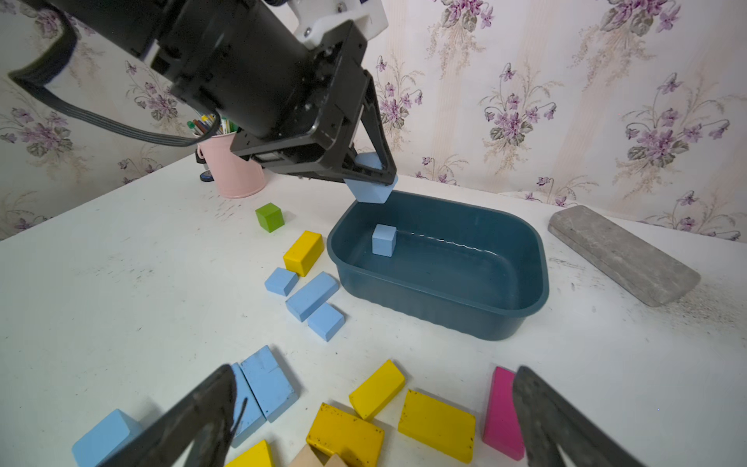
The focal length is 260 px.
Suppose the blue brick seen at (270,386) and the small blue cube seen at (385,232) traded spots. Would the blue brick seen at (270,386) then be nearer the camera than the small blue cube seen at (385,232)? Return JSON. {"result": "no"}
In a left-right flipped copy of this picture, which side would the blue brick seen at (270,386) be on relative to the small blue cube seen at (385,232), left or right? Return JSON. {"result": "right"}
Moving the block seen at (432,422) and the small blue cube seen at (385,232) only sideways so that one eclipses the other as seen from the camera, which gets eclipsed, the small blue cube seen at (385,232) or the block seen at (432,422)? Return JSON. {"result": "the small blue cube"}
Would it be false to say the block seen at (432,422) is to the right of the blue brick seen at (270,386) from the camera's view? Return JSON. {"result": "no"}
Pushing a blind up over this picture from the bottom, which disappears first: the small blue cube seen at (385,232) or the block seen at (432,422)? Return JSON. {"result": "the block"}
